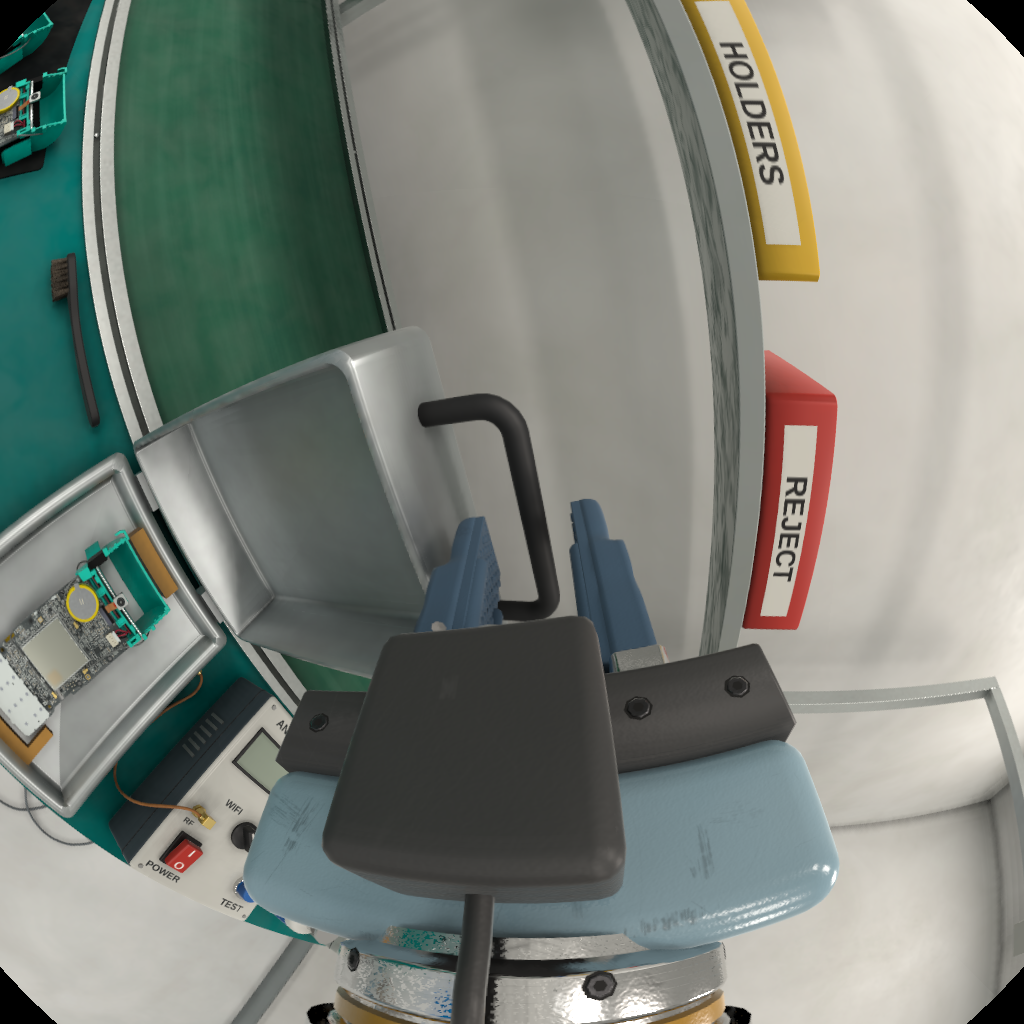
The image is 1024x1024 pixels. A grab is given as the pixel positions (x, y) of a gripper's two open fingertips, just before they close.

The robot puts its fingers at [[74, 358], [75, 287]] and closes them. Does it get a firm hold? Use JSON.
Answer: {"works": false, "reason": "too_narrow"}

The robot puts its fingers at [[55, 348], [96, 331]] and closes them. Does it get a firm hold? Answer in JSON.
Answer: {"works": true}

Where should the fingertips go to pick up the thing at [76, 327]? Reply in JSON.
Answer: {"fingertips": [[59, 347], [93, 336]]}

